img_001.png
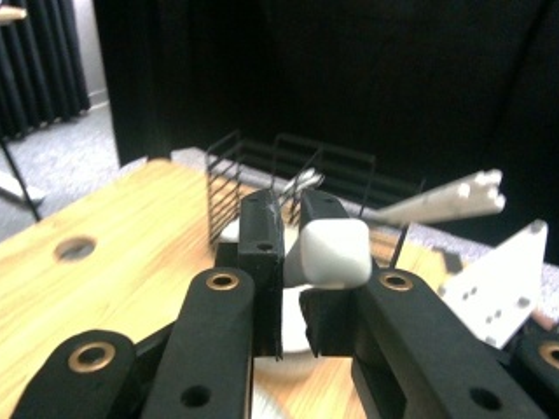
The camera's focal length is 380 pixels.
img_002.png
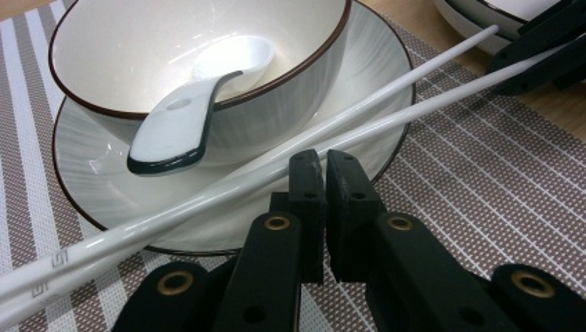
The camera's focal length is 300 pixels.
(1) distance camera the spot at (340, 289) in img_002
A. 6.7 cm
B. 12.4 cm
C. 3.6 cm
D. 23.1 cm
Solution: B
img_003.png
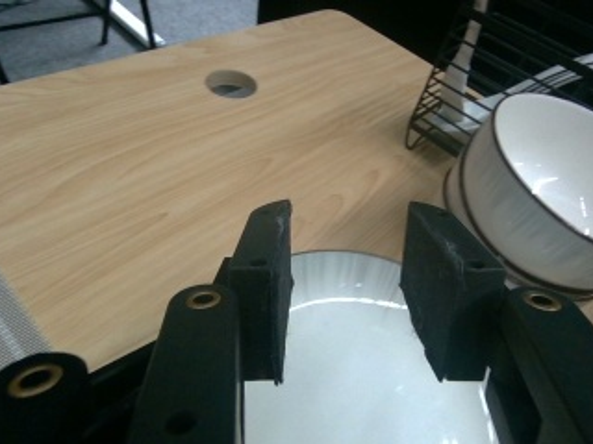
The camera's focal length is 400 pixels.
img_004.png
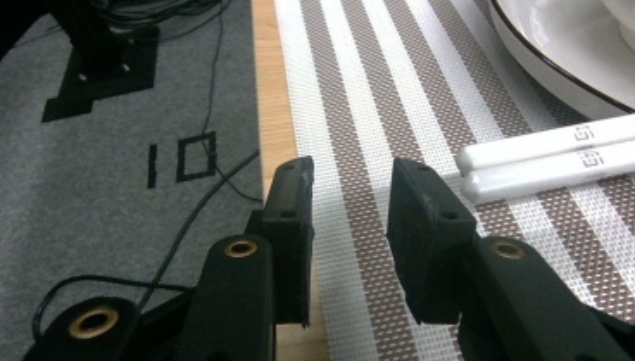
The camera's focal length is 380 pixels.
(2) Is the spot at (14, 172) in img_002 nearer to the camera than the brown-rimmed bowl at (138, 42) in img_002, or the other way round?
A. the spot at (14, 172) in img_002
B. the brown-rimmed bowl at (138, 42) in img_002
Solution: B
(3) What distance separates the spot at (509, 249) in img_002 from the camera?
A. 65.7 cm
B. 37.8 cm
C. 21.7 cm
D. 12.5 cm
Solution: D
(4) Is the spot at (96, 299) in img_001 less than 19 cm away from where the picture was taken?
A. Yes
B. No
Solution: B
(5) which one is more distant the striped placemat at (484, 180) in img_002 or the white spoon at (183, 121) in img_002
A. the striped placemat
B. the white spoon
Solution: A
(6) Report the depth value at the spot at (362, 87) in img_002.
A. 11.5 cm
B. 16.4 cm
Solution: B
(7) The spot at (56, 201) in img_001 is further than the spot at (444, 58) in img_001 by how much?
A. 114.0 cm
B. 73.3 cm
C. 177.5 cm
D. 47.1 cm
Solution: D
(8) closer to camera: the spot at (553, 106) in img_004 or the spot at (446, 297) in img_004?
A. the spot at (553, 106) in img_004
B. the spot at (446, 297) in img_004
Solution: B
